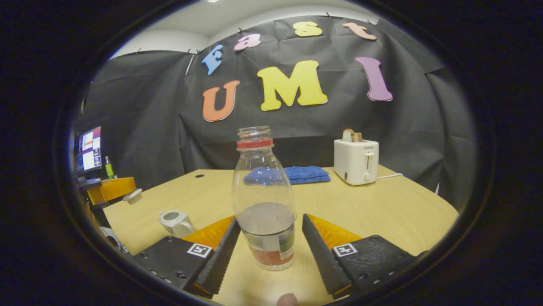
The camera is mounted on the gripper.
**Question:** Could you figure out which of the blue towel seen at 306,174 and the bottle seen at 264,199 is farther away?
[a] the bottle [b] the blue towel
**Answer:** [b] the blue towel

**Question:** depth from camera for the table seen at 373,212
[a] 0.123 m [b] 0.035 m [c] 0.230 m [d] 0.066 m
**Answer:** [c] 0.230 m

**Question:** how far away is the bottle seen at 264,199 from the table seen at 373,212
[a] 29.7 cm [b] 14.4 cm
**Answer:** [a] 29.7 cm

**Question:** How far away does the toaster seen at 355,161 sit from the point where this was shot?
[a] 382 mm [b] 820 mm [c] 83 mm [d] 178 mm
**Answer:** [a] 382 mm

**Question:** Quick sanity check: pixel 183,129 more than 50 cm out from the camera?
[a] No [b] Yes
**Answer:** [b] Yes

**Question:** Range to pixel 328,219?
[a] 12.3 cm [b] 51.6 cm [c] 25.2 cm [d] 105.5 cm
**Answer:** [c] 25.2 cm

